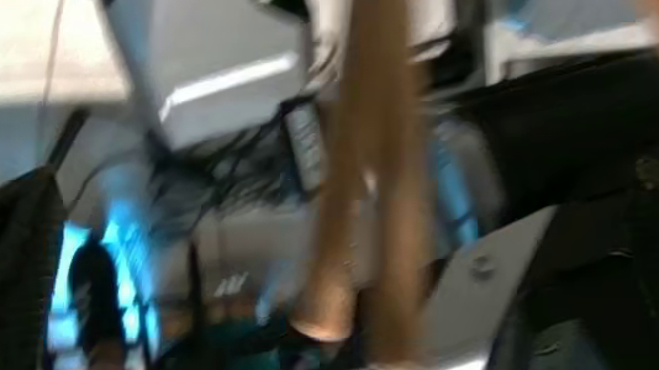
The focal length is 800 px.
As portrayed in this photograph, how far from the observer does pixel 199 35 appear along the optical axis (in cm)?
68.9

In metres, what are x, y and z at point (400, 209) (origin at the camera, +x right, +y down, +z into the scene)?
(0.011, 0.004, 0.126)

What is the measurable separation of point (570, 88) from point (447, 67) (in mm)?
342

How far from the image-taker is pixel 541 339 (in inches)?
14.75

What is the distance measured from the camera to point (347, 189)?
0.130 meters

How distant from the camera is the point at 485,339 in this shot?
362 millimetres

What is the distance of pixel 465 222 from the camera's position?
0.458 m

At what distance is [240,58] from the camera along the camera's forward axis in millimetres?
735

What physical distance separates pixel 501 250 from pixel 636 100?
0.141 m

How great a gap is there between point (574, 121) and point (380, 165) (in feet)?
1.183

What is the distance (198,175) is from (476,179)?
981 mm

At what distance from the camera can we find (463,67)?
2.686ft

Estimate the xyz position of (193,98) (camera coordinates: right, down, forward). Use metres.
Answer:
(-0.132, -0.082, 0.769)

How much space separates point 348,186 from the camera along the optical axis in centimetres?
13.0

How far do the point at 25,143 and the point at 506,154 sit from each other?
924mm

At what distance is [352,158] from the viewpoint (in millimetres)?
130

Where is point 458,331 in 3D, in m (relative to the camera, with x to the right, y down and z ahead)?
(0.057, 0.067, 0.365)
